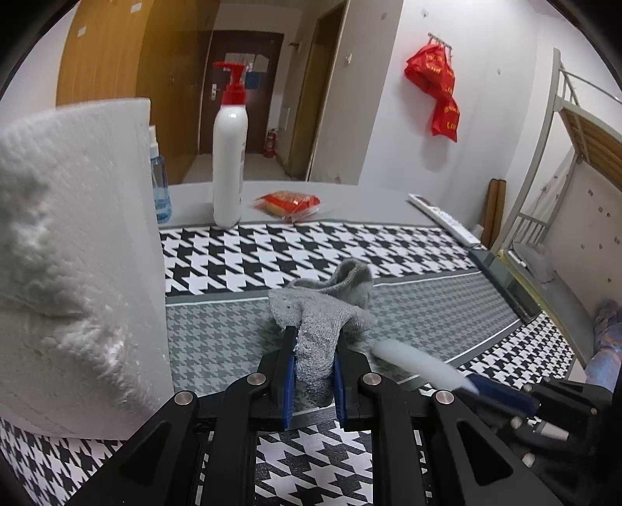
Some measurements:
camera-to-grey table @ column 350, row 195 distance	44.1 centimeters
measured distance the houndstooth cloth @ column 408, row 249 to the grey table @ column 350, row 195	17.8 centimeters
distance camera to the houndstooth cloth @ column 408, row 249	32.3 centimeters
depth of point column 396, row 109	104.5 centimeters
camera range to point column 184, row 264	21.9 centimeters
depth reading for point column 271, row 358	9.6 centimeters
